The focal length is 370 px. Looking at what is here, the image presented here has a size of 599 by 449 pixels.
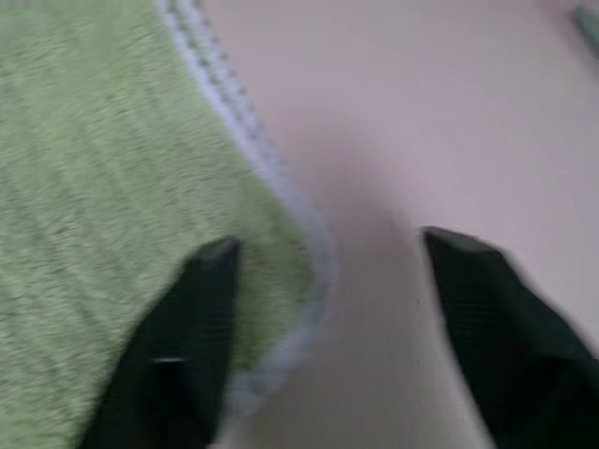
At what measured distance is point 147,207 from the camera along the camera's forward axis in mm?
108

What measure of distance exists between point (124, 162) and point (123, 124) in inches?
0.53

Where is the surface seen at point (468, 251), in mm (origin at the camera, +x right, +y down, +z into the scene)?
(38, 6, 81)

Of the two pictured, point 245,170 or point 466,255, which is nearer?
point 466,255

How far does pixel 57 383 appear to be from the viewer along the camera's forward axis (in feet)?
0.28

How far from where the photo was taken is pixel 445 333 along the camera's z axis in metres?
0.09

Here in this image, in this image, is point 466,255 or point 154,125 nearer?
point 466,255

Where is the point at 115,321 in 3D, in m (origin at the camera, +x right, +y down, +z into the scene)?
(-0.046, 0.025, 0.095)

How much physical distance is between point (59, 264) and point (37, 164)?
3.2 centimetres

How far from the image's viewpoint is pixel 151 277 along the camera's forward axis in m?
0.10

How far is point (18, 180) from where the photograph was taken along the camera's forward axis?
102 mm

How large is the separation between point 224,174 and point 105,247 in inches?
1.63

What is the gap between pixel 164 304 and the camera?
70 millimetres

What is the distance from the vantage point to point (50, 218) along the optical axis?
9.9 cm

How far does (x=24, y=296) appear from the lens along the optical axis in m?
0.09

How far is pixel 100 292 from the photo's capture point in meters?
0.10

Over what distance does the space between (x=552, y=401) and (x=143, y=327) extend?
7.3 centimetres

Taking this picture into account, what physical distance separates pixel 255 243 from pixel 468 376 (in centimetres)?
6.6

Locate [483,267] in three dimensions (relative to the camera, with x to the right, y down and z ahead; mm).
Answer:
(38, 9, 75)

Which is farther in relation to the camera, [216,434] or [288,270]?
[288,270]

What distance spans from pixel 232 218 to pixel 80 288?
4.5 centimetres
